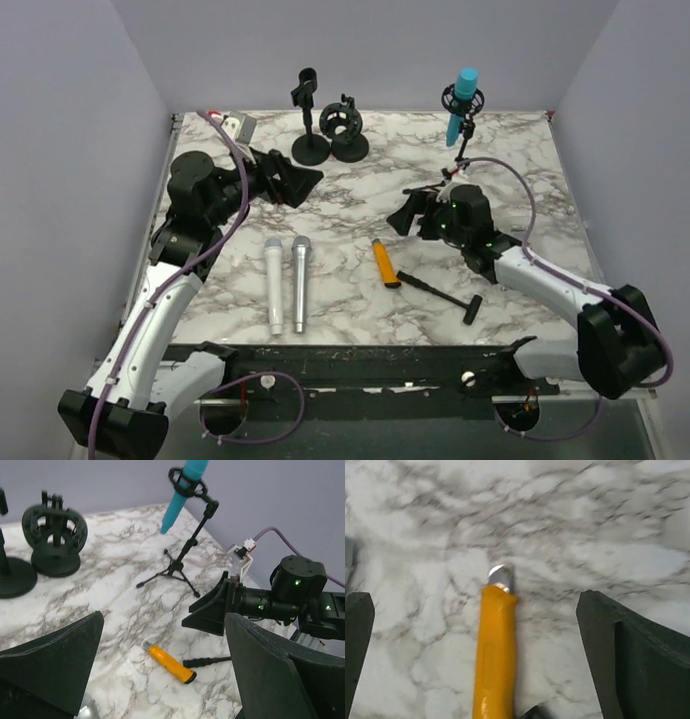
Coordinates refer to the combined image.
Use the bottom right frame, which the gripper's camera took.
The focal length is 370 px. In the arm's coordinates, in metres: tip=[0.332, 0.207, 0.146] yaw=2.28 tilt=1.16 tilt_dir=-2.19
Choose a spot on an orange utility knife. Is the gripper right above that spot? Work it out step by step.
Orange utility knife: pixel (496, 673)
Spot straight below the gripper: (569, 615)
Offset right in the picture ≈ -0.050 m
Offset up in the picture ≈ -0.040 m
Picture right, in the arm's axes = (cos(yaw), sin(yaw)) = (cos(2.28), sin(2.28)) = (-0.651, 0.759)
Picture up, in the arm's axes = (-sin(yaw), cos(yaw)) = (-0.759, -0.651)
Move = offset right × picture right + offset up × picture up = -0.050 × (-0.651, 0.759) + (-0.040) × (-0.759, -0.651) = (0.063, -0.012) m
Goal = tip + move = (0.332, 0.207) + (0.063, -0.012) = (0.395, 0.195) m
Distance to move = √(0.063² + (-0.012)²) = 0.064 m
Lined up (within 0.02 m)? 0.064 ≥ 0.02, so no
